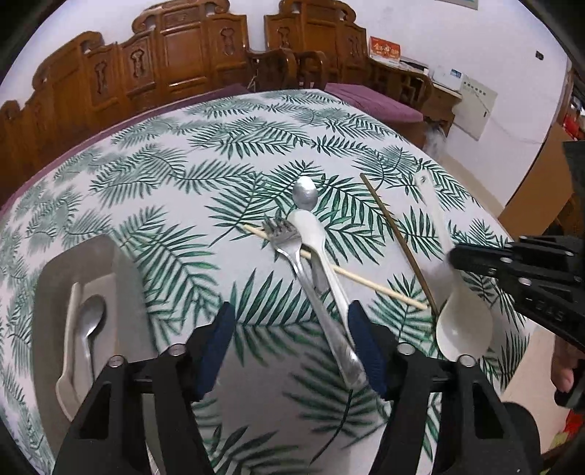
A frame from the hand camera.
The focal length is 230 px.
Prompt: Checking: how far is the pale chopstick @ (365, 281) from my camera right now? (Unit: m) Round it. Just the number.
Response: 0.20

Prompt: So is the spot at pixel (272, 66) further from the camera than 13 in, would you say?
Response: Yes

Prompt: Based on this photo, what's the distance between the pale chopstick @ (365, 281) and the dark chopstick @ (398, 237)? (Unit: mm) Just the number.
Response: 72

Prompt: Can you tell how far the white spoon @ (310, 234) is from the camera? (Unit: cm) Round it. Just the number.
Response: 20

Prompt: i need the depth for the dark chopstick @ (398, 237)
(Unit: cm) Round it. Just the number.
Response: 23

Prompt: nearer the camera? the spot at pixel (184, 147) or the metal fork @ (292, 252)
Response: metal fork @ (292, 252)

